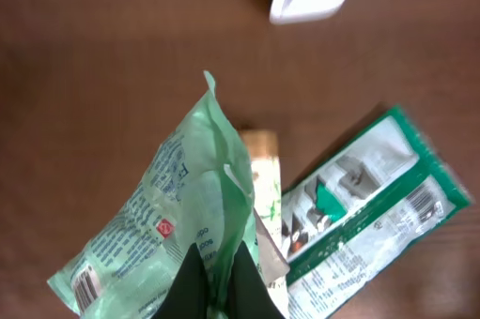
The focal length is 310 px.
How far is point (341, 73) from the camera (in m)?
0.362
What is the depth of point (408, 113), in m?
0.364
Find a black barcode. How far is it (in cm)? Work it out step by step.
Pixel: (422, 198)
Endpoints: (415, 189), (432, 215)
Apparent size = sqrt((432 - 415)**2 + (215 - 189)**2) = 31 px
True size ~ 3.5 cm
Distance from the camera = focal length * true size / apparent size = 310 * 3.5 / 31 = 35.0 cm
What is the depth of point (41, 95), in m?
0.329
